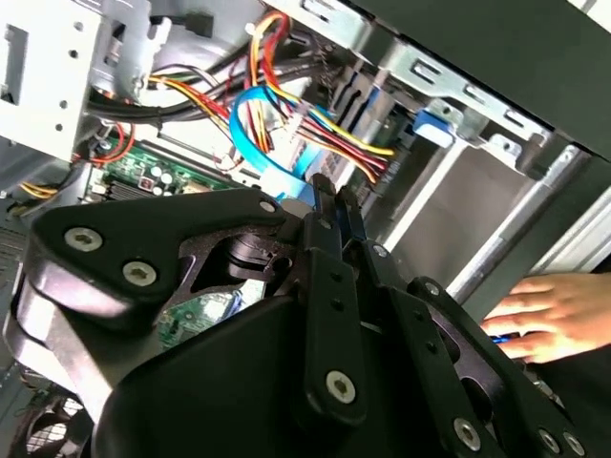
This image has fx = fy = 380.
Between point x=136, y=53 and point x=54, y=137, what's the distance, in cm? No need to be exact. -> 11 cm
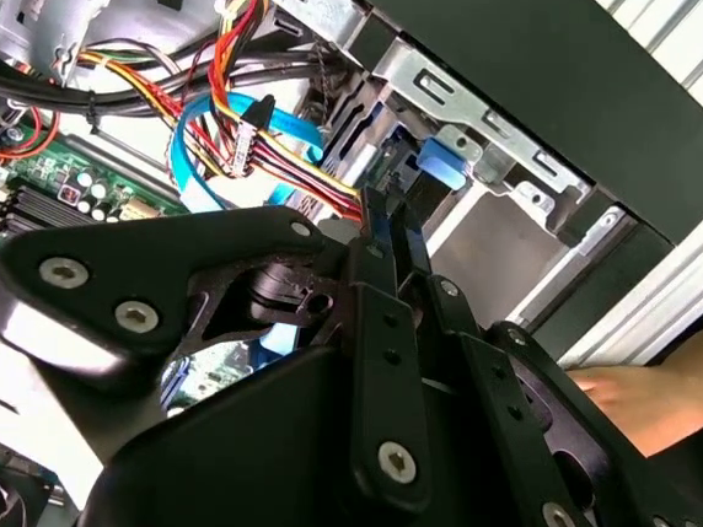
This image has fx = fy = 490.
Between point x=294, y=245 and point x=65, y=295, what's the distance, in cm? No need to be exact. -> 5 cm
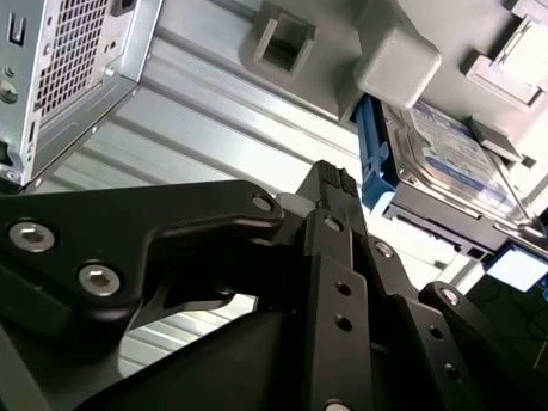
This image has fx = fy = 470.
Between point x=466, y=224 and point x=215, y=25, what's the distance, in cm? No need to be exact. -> 22 cm
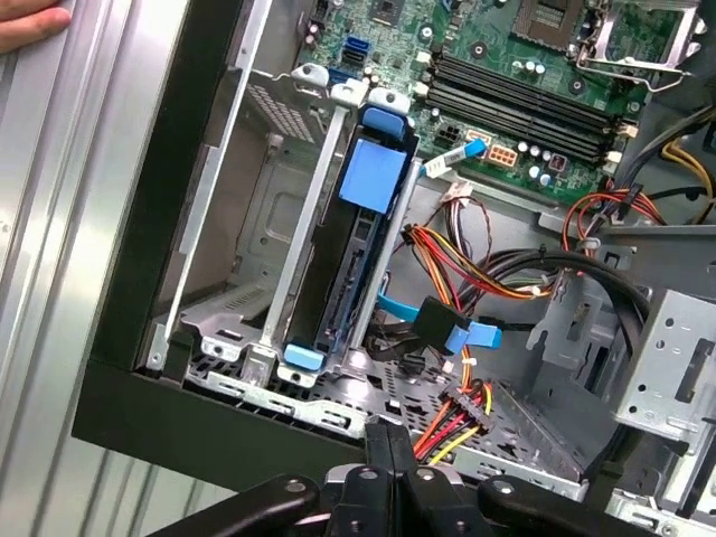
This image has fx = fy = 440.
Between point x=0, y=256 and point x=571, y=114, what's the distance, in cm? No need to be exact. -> 45 cm
